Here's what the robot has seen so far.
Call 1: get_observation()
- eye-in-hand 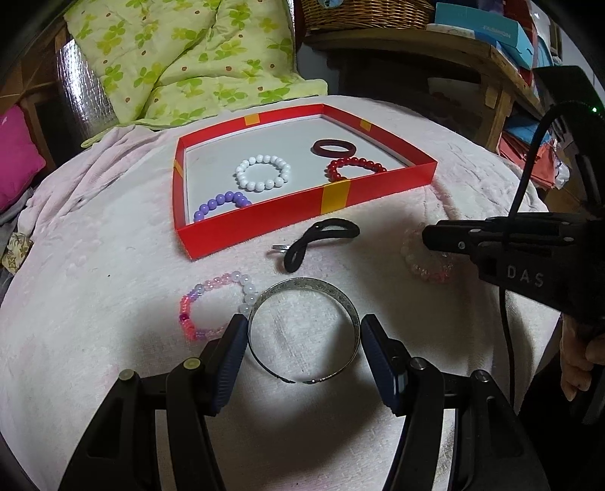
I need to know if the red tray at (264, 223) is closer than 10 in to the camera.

yes

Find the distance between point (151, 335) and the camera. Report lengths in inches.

5.2

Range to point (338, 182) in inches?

6.8

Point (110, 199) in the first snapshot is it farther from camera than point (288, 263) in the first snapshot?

yes

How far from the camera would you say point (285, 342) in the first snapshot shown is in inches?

5.1

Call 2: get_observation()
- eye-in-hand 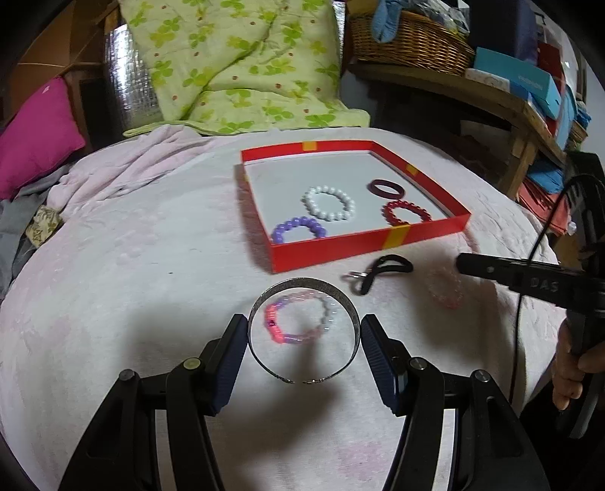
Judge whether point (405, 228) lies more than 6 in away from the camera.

yes

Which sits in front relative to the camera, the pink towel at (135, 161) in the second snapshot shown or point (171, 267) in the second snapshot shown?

point (171, 267) in the second snapshot shown

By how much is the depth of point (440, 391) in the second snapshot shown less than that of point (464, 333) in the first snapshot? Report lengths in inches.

2.5

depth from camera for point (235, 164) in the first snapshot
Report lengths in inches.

10.2

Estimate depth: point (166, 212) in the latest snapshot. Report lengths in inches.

11.3

